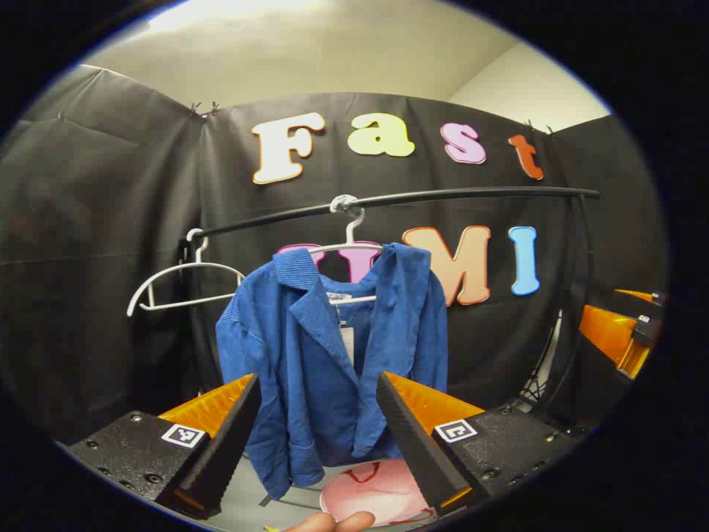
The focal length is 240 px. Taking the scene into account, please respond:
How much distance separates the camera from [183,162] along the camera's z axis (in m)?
0.621

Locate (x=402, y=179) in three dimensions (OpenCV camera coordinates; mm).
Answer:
(164, -313, 703)

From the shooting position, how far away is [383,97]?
28.53 inches

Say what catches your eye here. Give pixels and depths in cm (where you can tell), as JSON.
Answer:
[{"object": "pink laundry hamper", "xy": [379, 491]}, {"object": "black rail", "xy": [405, 199], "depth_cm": 34.5}, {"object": "dangling tag", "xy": [347, 343]}, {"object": "white hanger", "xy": [349, 244]}]

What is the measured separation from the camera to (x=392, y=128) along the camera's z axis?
0.712 metres

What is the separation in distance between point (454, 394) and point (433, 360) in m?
0.462

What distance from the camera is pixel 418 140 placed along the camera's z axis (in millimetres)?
712

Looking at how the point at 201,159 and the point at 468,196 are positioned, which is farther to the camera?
the point at 201,159

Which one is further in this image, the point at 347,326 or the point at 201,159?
the point at 201,159

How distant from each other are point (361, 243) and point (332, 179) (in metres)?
0.253

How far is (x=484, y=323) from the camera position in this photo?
0.676 meters

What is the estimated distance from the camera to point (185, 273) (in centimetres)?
61.3

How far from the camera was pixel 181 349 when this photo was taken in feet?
1.809

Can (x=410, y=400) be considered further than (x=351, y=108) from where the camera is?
No

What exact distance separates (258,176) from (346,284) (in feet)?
1.895

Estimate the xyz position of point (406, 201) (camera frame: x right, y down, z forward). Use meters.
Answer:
(0.083, -0.112, 0.347)

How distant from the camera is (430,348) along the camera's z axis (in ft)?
1.228

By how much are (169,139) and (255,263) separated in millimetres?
635
